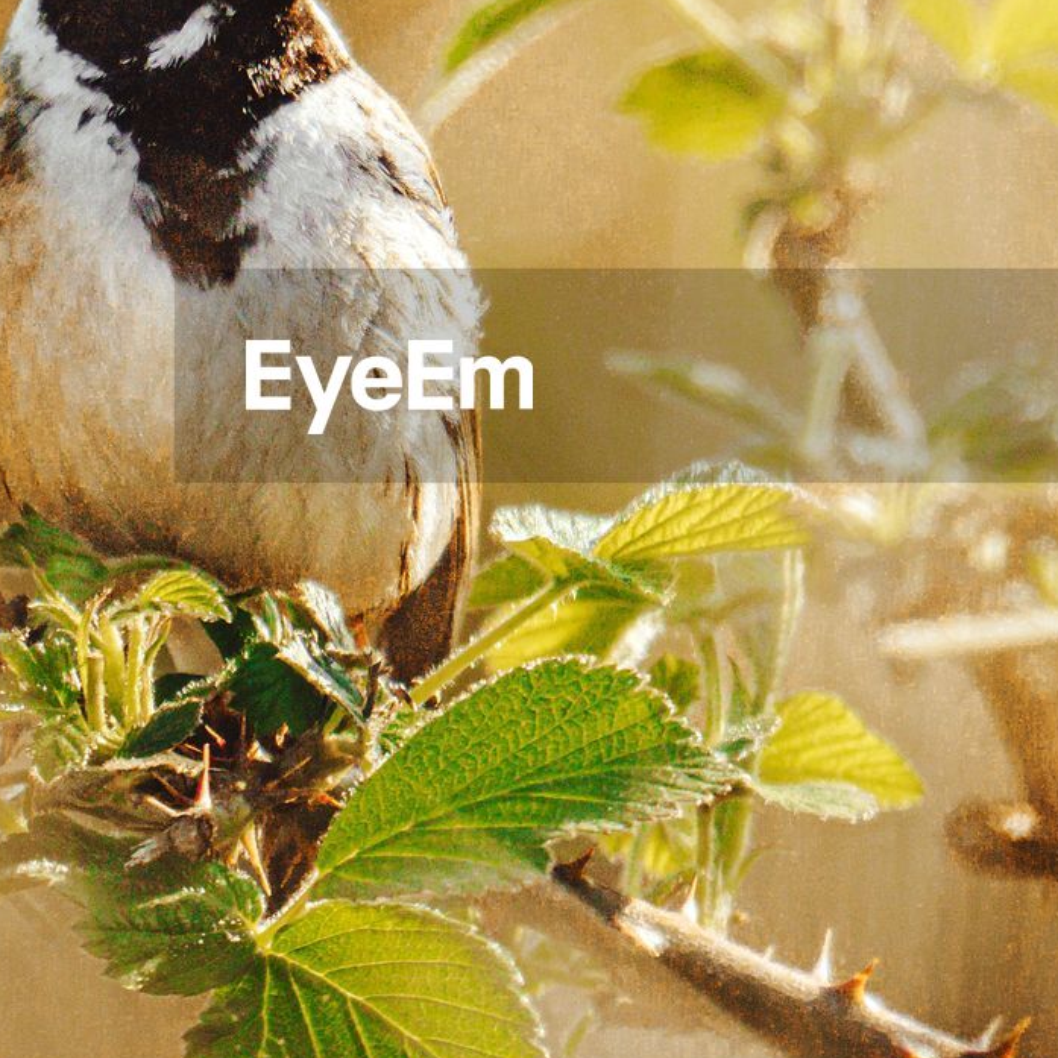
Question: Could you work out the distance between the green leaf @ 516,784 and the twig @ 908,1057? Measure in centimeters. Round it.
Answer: Approximately 7 cm.

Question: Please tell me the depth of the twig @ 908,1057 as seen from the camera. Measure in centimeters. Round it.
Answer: Roughly 30 cm.

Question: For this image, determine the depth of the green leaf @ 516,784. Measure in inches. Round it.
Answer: 11 in, roughly.

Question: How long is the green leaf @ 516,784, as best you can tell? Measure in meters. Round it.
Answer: Looks like 0.04 m.

